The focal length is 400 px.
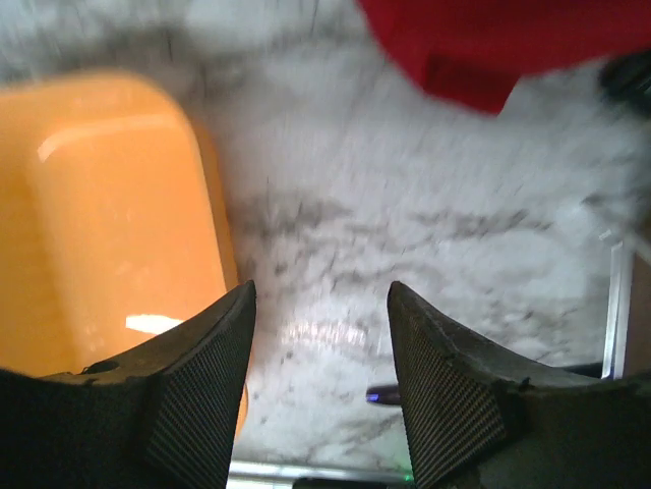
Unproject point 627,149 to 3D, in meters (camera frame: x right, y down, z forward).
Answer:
(0.203, -0.066, 0.268)

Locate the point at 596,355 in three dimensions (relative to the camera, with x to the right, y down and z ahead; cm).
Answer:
(20.3, 8.2, 29.9)

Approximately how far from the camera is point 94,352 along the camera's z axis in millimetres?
321

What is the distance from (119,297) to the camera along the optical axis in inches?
12.20

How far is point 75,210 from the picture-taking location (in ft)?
0.977

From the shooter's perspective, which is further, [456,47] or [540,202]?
[540,202]

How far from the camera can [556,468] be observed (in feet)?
0.160

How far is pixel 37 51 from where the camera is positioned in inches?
10.89

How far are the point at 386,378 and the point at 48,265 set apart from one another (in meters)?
0.270

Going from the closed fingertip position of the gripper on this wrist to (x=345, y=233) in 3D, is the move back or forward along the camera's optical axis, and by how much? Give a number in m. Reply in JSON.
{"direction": "forward", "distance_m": 0.142}

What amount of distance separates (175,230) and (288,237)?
0.277ft

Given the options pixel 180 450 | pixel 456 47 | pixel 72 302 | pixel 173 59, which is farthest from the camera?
pixel 72 302

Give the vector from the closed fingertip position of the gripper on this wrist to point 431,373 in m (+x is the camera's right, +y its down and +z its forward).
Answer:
(0.030, 0.011, -0.057)

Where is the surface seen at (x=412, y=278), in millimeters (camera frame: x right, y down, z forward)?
(62, 23, 295)

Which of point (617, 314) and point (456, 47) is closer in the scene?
point (456, 47)

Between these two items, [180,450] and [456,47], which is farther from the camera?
[456,47]

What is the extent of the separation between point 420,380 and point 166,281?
25.0 cm

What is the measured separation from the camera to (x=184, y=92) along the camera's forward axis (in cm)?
27.6

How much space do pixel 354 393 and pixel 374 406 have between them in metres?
0.020

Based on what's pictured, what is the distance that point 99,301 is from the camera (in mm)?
311

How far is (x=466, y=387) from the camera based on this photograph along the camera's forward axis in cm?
6.9

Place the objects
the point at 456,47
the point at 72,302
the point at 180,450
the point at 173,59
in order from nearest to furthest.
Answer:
the point at 180,450, the point at 456,47, the point at 173,59, the point at 72,302

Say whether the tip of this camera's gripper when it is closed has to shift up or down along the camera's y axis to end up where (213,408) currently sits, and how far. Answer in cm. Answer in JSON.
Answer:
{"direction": "down", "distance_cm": 2.0}

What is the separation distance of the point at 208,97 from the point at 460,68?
168 mm

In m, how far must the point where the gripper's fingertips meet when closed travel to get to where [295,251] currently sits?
0.149

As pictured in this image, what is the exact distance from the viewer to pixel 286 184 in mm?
286

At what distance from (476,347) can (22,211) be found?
1.044 ft
